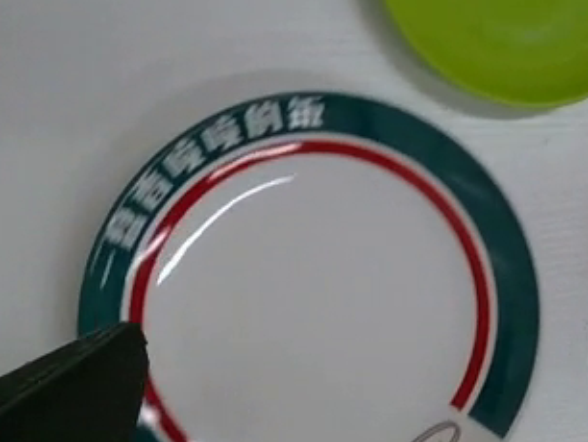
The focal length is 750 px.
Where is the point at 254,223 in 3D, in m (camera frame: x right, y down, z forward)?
(-0.016, 0.001, 0.322)

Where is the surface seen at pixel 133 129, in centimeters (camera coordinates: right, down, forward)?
(-6.5, -3.7, 32.4)

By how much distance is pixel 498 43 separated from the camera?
338 millimetres

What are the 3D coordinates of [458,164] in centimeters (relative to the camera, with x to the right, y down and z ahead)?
(7.3, -2.5, 32.9)

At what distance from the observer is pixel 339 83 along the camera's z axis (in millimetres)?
334

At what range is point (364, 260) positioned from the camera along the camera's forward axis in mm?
330

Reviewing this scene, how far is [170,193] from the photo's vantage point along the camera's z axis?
31.1 cm

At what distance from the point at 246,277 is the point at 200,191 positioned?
41 millimetres

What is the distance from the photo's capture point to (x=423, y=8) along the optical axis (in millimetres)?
331

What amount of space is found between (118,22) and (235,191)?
84 millimetres

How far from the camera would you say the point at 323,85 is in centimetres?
33.3

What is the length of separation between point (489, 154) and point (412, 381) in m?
0.110

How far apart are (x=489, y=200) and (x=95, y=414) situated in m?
0.239

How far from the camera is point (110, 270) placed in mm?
308

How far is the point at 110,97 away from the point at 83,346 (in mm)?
206

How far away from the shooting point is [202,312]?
12.64 inches

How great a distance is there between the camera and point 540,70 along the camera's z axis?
34.0 centimetres

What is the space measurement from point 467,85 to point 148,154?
0.141m
